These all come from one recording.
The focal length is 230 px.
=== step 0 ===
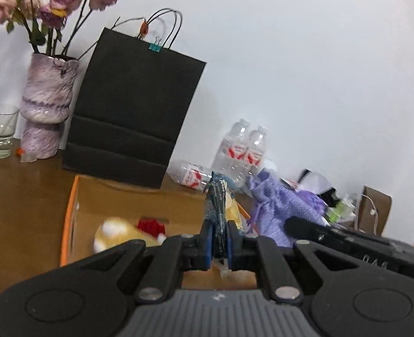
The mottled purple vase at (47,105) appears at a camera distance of 419 millimetres.
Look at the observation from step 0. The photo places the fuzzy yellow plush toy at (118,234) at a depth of 271 millimetres.
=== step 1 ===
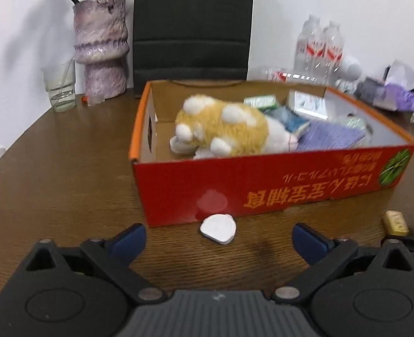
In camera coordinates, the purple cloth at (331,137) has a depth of 255 millimetres.
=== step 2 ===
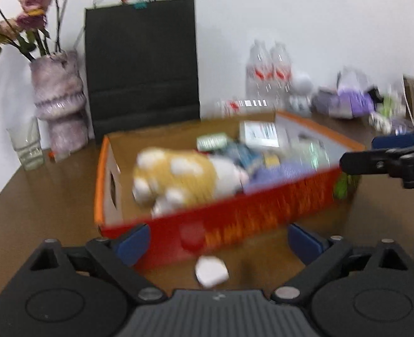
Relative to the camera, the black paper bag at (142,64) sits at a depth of 473 millimetres.
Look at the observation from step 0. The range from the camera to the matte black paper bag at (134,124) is 517 millimetres.
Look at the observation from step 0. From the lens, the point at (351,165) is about 1005 millimetres away.
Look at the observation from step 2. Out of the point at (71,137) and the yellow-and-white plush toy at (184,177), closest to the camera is the yellow-and-white plush toy at (184,177).
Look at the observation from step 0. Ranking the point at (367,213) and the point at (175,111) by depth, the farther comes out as the point at (367,213).
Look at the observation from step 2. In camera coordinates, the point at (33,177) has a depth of 410 millimetres.
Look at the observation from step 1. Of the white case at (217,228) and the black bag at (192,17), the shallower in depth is the white case.
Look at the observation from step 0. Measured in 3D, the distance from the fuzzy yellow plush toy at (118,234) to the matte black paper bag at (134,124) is 312 millimetres.
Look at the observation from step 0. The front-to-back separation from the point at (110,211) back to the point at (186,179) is 236 millimetres.
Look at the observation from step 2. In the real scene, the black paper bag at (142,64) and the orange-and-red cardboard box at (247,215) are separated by 416 millimetres, point to point.
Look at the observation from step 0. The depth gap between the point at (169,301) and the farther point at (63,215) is 300 millimetres.
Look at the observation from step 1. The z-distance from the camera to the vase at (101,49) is 427 millimetres.
